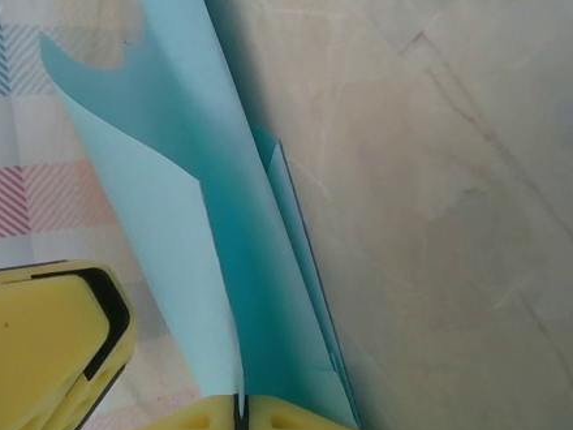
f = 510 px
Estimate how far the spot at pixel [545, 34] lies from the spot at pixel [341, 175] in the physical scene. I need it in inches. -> About 1.3 in, straight-line.
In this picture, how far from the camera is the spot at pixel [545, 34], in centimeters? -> Roughly 5.1 cm.
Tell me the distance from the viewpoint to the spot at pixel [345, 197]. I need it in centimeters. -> Maybe 7.8 cm.
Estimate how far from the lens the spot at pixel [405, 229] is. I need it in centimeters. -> I'd estimate 6.9 cm.
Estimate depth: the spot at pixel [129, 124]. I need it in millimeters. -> Close to 114 mm.
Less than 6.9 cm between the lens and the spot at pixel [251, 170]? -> nope
